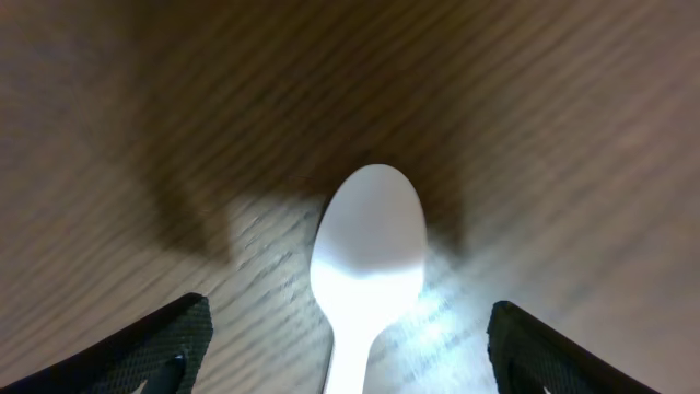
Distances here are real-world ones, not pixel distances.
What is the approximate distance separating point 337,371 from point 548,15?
12.4 cm

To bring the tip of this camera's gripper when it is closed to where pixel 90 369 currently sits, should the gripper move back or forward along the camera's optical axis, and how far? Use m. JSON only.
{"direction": "back", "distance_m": 0.035}

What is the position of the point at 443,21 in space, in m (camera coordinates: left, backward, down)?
(-0.025, -0.091, -0.045)

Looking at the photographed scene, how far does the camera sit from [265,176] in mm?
102

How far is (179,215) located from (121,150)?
24 mm

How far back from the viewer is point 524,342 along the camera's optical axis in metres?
0.078

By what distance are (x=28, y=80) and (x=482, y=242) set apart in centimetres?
13.4

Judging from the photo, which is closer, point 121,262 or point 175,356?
point 175,356

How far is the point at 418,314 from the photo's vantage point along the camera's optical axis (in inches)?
4.54

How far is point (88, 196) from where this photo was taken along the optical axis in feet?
0.337

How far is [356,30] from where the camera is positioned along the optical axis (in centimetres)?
9.1

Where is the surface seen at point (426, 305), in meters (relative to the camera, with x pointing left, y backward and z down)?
(-0.026, -0.114, 0.036)

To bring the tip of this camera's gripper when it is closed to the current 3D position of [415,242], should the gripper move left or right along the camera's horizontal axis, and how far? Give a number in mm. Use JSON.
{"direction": "right", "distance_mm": 20}

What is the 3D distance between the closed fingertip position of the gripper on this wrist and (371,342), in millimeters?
28

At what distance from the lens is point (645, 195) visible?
104mm

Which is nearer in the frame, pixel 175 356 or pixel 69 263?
pixel 175 356

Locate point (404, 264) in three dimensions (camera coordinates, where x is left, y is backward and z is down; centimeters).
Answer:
(-1.7, -10.5, 2.0)

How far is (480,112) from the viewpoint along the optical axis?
97 mm

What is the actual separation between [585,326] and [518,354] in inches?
2.22

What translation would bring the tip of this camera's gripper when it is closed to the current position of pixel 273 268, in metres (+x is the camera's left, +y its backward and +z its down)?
(0.022, -0.015, -0.012)

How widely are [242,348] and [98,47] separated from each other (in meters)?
0.098

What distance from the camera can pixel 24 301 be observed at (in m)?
0.113

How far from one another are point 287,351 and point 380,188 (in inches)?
2.56

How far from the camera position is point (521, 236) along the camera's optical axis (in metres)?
0.108
